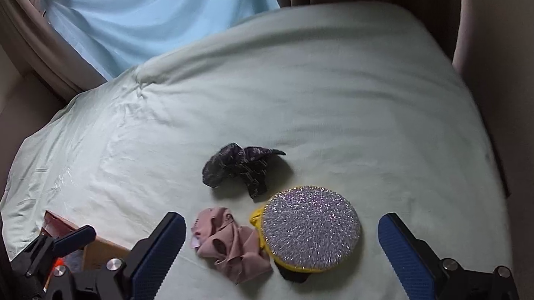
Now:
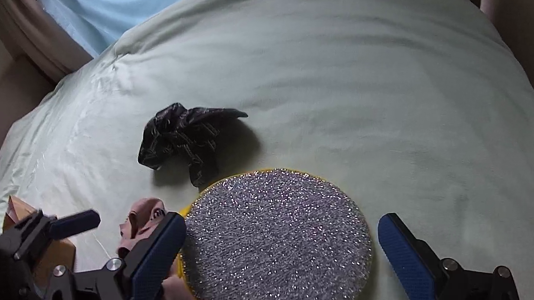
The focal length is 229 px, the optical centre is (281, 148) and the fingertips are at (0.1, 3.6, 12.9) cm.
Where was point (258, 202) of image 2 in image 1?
[300, 204]
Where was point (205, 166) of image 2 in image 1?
[259, 185]
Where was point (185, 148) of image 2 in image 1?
[246, 174]
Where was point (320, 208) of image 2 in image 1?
[333, 205]
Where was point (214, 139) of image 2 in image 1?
[265, 169]
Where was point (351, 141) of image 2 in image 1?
[347, 168]
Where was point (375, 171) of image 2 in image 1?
[361, 185]
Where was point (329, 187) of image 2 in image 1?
[335, 194]
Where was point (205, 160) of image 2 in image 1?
[260, 182]
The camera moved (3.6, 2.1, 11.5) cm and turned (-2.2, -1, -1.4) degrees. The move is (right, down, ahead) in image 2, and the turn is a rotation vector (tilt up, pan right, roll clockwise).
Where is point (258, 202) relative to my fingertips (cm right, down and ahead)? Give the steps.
Same point in image 1: (300, 204)
Lens distortion: small
Corrected for the turn = (300, 204) rotated by (2.2, 1, 1.4) degrees = (303, 195)
Shift in x = 303 - 258 = 45 px
Pixels from centre = 303 - 281 = 22 px
Depth = (focal length * move right - pixels from centre * move ahead) / shift = (229 * 3.6 - 22 * 11.5) / 45 = (824.4 - 253) / 45 = 571.4 / 45 = 12.7 cm
Right of the camera = (x - centre x) * depth / focal length = (258 - 281) * 12.7 / 229 = -1.3 cm
Down from the camera = (y - centre y) * depth / focal length = (202 - 148) * 12.7 / 229 = 3.0 cm
Offset = (right, down, depth) - fingertips = (-1.3, 3.0, 12.7) - (0.1, 3.6, 12.9) = (-1.4, -0.6, -0.2) cm
Between the fingers? yes
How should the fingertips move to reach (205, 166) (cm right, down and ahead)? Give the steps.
Same point in image 1: (259, 185)
Lens distortion: small
Corrected for the turn = (259, 185) rotated by (2.2, 1, 1.4) degrees = (262, 175)
Shift in x = 262 - 205 = 57 px
Pixels from centre = 262 - 281 = -19 px
Depth = (focal length * move right - pixels from centre * move ahead) / shift = (229 * 3.6 - (-19) * 11.5) / 57 = (824.4 - (-218.5)) / 57 = 1042.9 / 57 = 18.3 cm
Right of the camera: about -6.3 cm
Down from the camera: about 1.4 cm
Offset = (right, down, depth) - fingertips = (-6.3, 1.4, 18.3) - (0.1, 3.6, 12.9) = (-6.4, -2.2, 5.4) cm
Between the fingers? no
